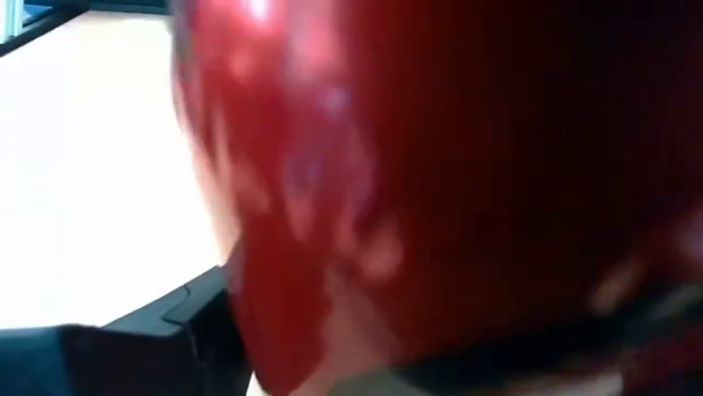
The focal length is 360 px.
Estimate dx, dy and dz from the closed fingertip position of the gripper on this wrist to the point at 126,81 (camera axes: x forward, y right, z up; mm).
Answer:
(151, -176, 104)

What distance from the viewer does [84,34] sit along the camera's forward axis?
32.5cm

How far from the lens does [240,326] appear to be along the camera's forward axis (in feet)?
0.24

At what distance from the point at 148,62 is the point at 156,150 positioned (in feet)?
0.44

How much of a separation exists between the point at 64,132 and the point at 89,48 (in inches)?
5.52

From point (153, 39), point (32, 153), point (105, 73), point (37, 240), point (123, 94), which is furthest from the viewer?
point (153, 39)

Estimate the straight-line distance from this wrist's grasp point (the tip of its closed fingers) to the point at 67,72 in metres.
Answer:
0.29

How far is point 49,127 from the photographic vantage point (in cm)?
20.9

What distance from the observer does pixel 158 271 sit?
0.14m

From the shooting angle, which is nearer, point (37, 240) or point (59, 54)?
point (37, 240)

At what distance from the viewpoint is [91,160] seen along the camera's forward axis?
18.9cm

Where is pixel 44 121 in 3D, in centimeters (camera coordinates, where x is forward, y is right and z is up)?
(21.2, -18.5, 4.6)

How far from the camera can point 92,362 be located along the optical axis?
4.0 cm

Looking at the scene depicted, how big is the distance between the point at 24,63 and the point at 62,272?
0.762ft

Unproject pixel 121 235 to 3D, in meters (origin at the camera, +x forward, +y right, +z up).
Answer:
(0.152, -0.099, -0.016)

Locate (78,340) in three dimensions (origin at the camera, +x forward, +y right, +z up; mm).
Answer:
(39, -30, -16)

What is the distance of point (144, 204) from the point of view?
0.549 ft

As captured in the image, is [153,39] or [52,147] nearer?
[52,147]

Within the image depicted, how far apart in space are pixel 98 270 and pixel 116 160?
7.6 cm

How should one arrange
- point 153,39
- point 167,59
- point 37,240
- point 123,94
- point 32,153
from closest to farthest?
point 37,240
point 32,153
point 123,94
point 167,59
point 153,39

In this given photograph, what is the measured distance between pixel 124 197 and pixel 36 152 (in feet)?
0.23

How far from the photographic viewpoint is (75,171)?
18.1 cm

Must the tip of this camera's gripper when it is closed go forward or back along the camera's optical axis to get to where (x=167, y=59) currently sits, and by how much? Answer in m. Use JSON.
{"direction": "forward", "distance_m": 0.185}

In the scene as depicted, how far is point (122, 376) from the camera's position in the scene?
0.148ft

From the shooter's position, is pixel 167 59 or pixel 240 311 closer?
pixel 240 311
